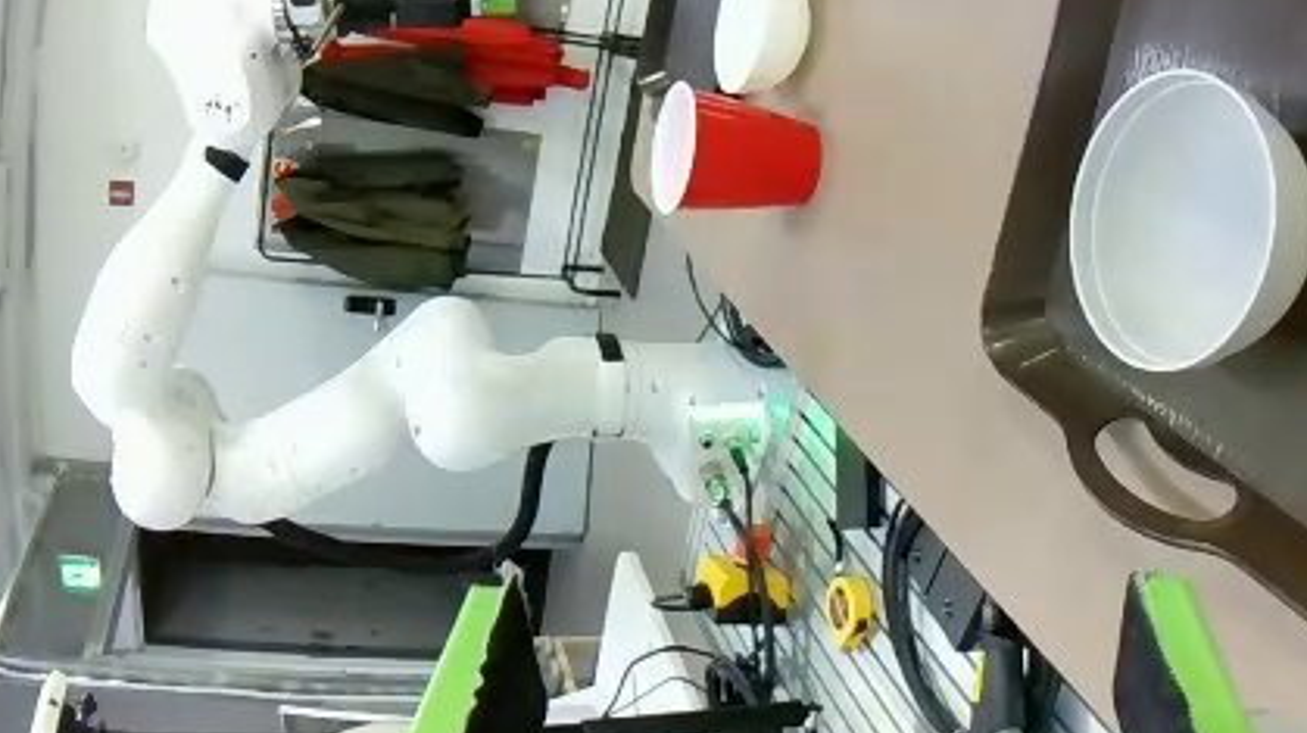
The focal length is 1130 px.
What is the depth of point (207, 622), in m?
4.797
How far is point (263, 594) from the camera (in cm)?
501.0
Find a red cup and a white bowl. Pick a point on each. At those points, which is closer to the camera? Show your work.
Red cup: pixel (722, 151), depth ≈ 78.9 cm
White bowl: pixel (1193, 191), depth ≈ 44.4 cm
Comparison: 44.4 < 78.9
Answer: white bowl
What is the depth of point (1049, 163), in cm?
54.3
